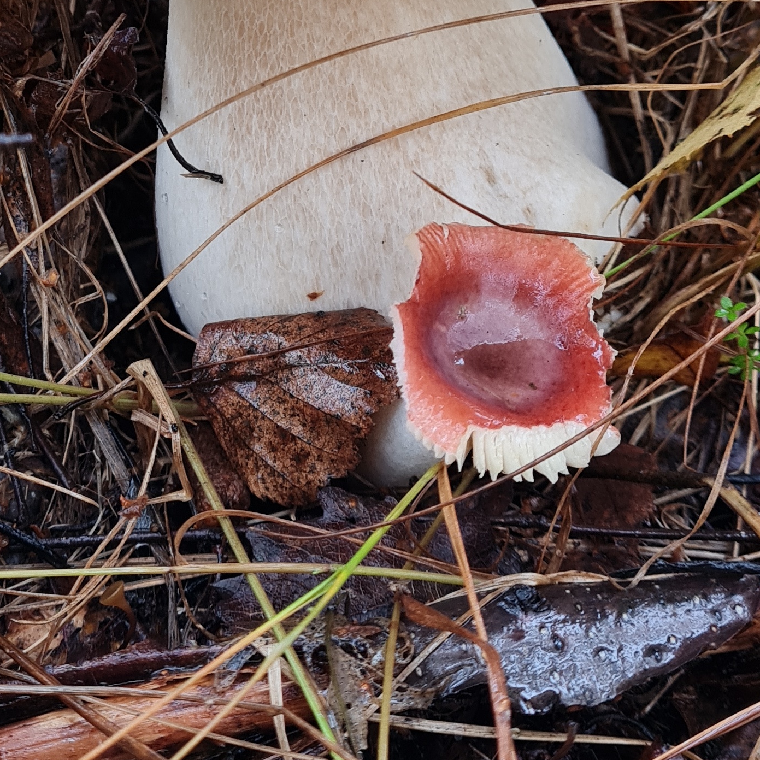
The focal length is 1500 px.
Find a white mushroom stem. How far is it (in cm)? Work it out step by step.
Location: (355, 106)
Edges: (157, 221), (558, 53)
Apparent size = sqrt((558 - 157)**2 + (221 - 53)**2) = 435 px
Actual size ~ 7.4 cm
Depth = focal length * actual size / apparent size = 1500 * 7.4 / 435 = 25.5 cm
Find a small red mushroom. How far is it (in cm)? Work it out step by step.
Location: (504, 351)
Edges: (466, 228), (547, 478)
Apparent size = sqrt((547 - 466)**2 + (478 - 228)**2) = 263 px
Actual size ~ 4.0 cm
Depth = focal length * actual size / apparent size = 1500 * 4.0 / 263 = 22.8 cm
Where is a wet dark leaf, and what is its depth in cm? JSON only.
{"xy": [598, 640], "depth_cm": 22.9}
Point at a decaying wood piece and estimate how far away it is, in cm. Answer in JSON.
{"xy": [119, 708], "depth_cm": 21.6}
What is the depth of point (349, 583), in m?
0.239
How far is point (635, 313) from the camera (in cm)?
27.6
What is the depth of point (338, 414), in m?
0.247
